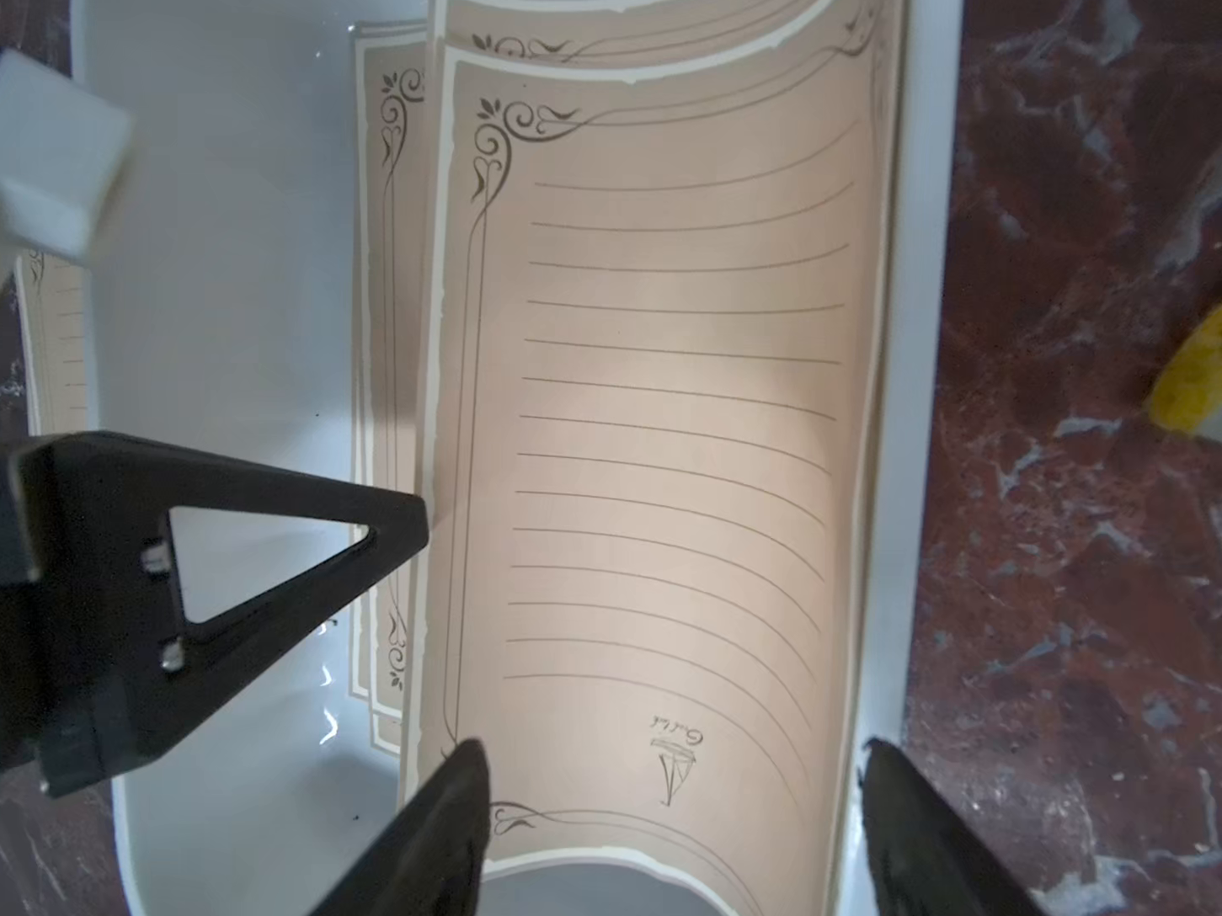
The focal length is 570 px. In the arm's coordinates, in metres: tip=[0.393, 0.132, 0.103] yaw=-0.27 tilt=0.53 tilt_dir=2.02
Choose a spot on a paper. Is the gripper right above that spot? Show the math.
Paper: at (659, 207)
Where the gripper would land: (771, 603)
Gap right in the picture ≈ -0.037 m
Gap up in the picture ≈ 0.112 m
Picture right, in the arm's axes = (cos(yaw), sin(yaw)) = (cos(-0.27), sin(-0.27)) = (0.964, -0.267)
Picture up, in the arm's axes = (-sin(yaw), cos(yaw)) = (0.267, 0.964)
Move = gap right × picture right + gap up × picture up = -0.037 × (0.964, -0.267) + 0.112 × (0.267, 0.964) = (-0.006, 0.118) m
New position = tip + move = (0.393, 0.132) + (-0.006, 0.118) = (0.387, 0.250) m
Length of the move = √((-0.006)² + 0.118²) = 0.118 m
Lined up (within 0.02 m)? 0.118 ≥ 0.02, so no
